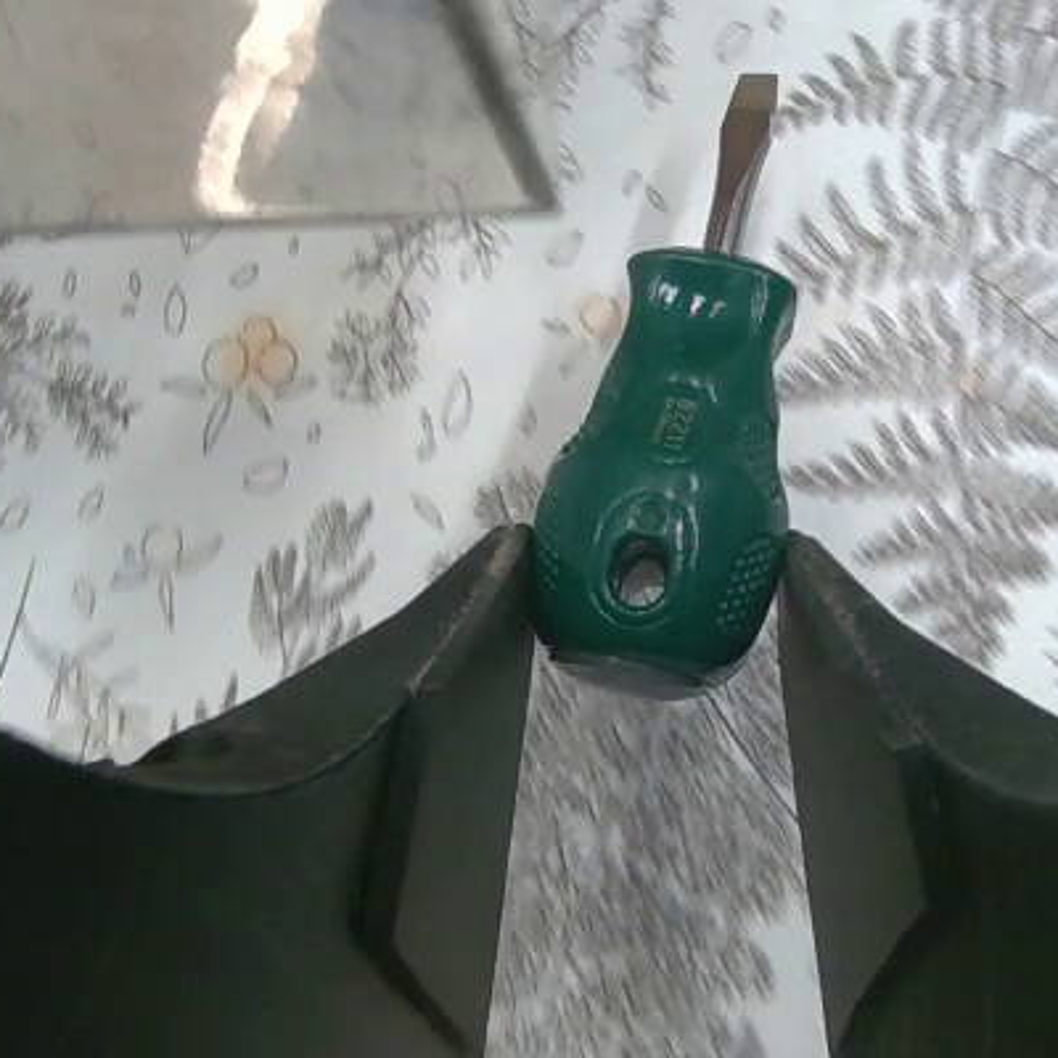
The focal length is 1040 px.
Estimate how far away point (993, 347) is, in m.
0.197
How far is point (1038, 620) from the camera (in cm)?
19.5
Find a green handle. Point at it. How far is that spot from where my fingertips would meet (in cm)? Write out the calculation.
Where the fingertips would meet: pixel (654, 558), depth: about 14.9 cm
Green handle: pixel (665, 490), depth: about 12.8 cm
Forward = object depth - fingertip depth = 12.8 - 14.9 = -2.1 cm
Right of the fingertips: about 0.1 cm
Down from the fingertips: about -1.1 cm
Distance = sqrt(forward^2 + right^2 + down^2) = sqrt((-2.1)^2 + 0.1^2 + (-1.1)^2) = 2.4 cm
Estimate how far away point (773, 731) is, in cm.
19.5
